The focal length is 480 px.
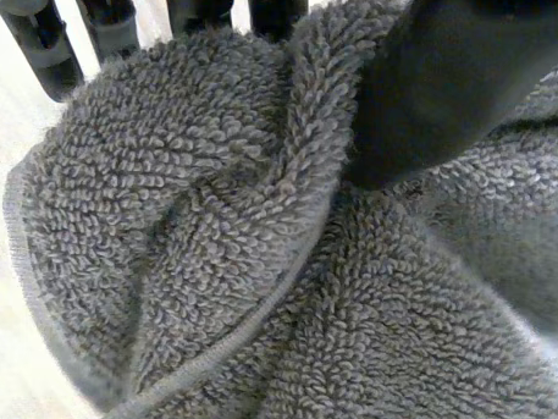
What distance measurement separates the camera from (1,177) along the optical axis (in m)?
0.560

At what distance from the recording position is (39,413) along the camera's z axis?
1.900 feet

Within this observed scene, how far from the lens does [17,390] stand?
0.569 m

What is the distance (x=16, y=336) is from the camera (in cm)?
56.8

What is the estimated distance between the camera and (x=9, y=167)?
1.845ft

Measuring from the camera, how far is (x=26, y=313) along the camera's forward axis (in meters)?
0.573

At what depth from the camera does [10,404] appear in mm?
566

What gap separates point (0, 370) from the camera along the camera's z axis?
56.1 centimetres
